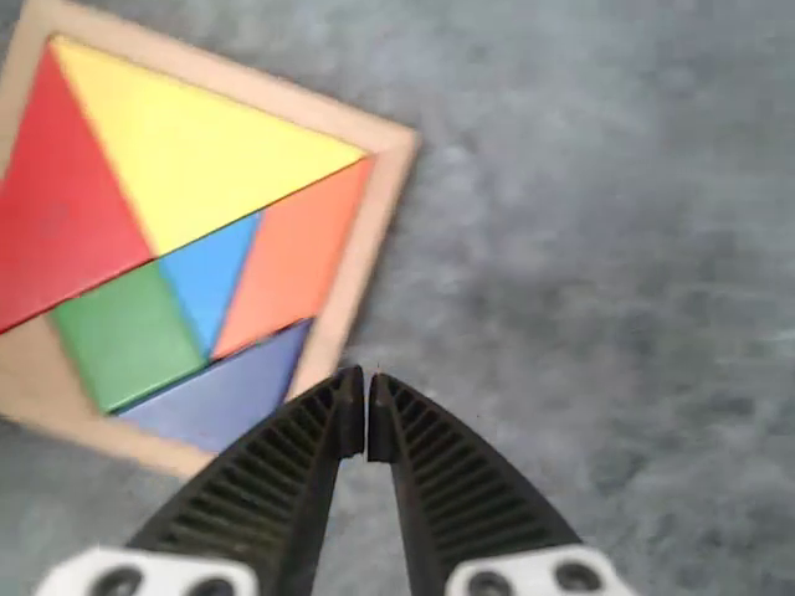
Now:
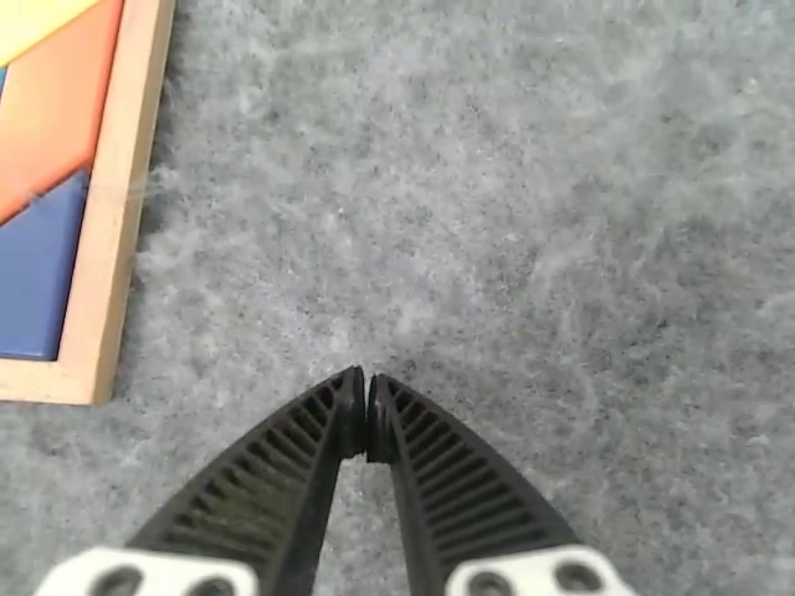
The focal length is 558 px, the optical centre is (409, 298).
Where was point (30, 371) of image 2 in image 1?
hidden
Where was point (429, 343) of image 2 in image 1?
hidden
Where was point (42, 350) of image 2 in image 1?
hidden
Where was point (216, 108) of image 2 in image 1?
[422, 274]
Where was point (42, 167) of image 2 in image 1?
[280, 308]
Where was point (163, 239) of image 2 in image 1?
hidden
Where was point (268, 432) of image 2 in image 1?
on the gripper
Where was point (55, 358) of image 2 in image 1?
hidden
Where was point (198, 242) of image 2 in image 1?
hidden
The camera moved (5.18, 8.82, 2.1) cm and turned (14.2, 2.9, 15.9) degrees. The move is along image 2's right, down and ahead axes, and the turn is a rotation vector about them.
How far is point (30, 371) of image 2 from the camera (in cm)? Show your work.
Same point in image 1: hidden, so can't triangulate
Depth ≈ 13.0 cm
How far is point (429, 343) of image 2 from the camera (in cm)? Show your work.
Same point in image 1: hidden, so can't triangulate
Depth ≈ 14.5 cm
